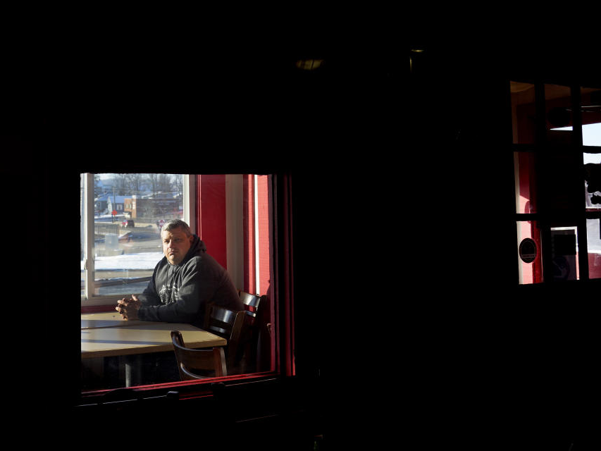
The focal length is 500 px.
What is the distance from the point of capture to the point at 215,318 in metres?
4.18

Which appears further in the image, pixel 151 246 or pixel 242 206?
pixel 242 206

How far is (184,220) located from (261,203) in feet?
3.68

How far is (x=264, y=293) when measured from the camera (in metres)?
4.73

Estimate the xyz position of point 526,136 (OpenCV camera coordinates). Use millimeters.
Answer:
(1161, -457, 2534)

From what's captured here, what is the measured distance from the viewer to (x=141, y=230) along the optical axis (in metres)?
4.25

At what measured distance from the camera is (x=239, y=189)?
5488mm

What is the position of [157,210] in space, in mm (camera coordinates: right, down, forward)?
(-1299, -138, 4537)

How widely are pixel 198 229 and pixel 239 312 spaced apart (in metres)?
1.93

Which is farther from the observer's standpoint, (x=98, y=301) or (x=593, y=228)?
(x=98, y=301)

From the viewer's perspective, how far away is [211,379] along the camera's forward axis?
2.07 metres

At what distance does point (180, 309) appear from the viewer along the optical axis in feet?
14.2

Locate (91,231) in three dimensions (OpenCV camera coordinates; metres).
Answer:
(-1.07, 0.03, 2.55)

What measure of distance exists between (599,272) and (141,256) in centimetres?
325

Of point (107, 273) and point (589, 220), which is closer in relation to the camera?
point (589, 220)

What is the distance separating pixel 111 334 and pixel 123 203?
1.01 meters

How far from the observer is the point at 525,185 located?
2.50 meters

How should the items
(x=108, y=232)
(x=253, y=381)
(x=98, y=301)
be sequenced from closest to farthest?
(x=253, y=381) → (x=108, y=232) → (x=98, y=301)

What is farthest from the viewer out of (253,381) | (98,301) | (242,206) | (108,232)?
(242,206)

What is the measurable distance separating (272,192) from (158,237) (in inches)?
102

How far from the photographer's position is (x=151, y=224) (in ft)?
14.5

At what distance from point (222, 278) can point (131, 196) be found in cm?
126

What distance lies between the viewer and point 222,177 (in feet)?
19.0
